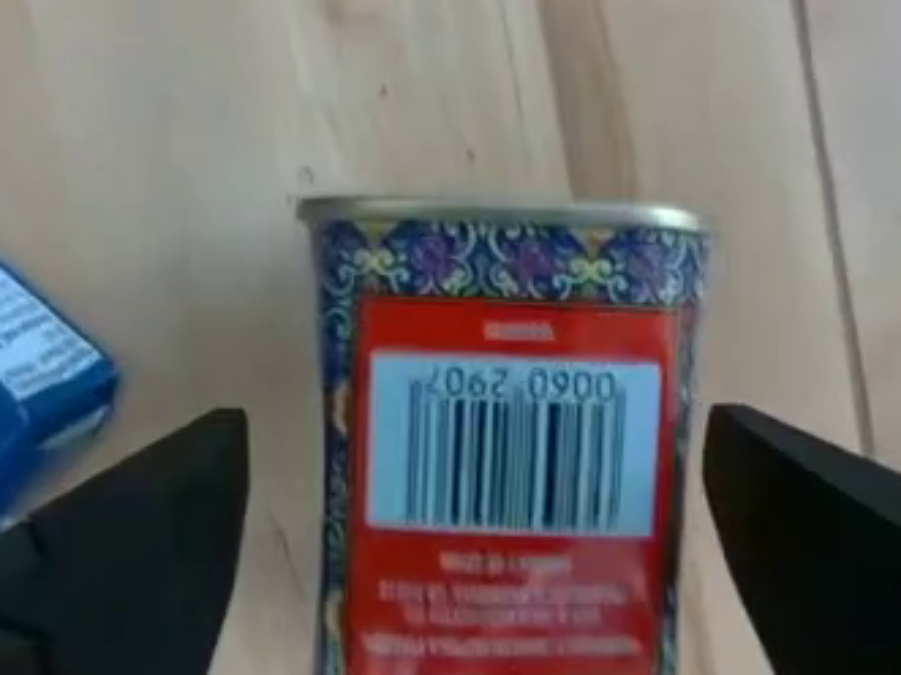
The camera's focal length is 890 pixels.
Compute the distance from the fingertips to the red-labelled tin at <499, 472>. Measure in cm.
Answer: 1.7 cm
